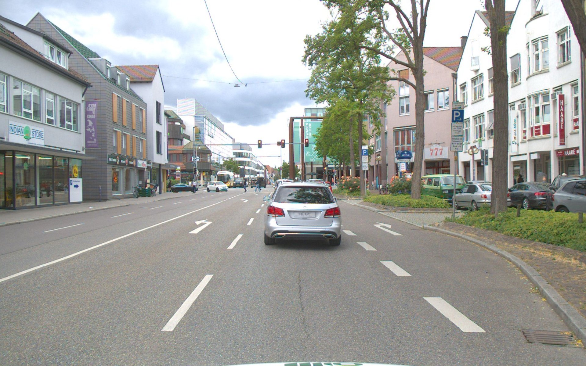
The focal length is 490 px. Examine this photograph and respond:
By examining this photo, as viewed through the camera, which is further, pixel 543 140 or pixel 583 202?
pixel 543 140

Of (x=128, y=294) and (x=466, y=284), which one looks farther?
(x=466, y=284)

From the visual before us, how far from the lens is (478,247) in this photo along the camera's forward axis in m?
11.3

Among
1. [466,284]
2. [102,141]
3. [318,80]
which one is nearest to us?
[466,284]

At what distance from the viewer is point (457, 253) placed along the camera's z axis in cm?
1043

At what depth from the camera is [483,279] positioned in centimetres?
769

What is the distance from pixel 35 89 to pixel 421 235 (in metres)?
23.7

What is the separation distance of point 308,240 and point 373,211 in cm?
1493

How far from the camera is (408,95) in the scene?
57.5 m

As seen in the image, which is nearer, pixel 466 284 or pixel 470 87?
pixel 466 284

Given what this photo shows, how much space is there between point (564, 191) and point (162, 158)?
46.3 metres

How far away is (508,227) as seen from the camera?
12265 mm

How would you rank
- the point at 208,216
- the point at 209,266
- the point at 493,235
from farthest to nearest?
the point at 208,216
the point at 493,235
the point at 209,266

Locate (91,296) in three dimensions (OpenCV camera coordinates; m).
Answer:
(-2.69, 1.45, 6.41)

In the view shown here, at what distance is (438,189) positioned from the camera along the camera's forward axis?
30173 millimetres

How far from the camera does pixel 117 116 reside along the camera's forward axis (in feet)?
133

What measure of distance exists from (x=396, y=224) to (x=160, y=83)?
1738 inches

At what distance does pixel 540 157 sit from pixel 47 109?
35.4 m

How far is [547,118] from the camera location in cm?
3318

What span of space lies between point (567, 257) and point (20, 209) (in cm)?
2591

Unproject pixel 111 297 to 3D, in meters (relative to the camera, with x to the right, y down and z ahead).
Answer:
(-2.44, 1.47, 6.45)

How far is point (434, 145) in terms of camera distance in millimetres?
54971

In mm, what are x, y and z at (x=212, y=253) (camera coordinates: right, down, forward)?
(-1792, 1486, 10409)
